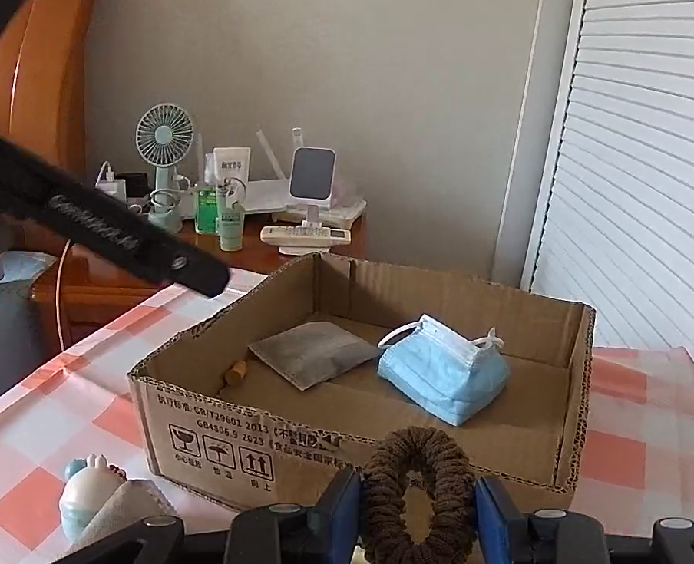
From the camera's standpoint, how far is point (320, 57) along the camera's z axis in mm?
1006

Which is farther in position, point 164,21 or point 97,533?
point 164,21

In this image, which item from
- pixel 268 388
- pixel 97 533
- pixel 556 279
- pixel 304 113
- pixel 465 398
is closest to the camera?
pixel 97 533

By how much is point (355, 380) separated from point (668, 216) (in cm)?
43.1

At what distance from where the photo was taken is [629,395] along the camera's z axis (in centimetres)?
44.2

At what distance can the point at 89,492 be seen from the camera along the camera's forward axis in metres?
0.271

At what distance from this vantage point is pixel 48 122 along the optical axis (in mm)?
839

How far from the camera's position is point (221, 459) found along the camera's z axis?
1.008ft

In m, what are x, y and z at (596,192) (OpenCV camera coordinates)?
(0.375, -0.145, 0.807)

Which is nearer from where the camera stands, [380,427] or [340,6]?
[380,427]

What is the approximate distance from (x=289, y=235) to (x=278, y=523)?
0.781m

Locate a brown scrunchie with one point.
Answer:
(414, 507)

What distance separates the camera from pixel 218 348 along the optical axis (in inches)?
15.68

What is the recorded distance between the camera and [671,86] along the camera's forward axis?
58.7 cm

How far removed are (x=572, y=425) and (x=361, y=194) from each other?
0.842 metres

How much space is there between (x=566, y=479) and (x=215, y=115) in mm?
969

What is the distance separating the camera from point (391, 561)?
0.391 ft

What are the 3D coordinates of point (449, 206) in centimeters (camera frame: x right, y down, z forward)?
(19.9, -15.2, 111.2)
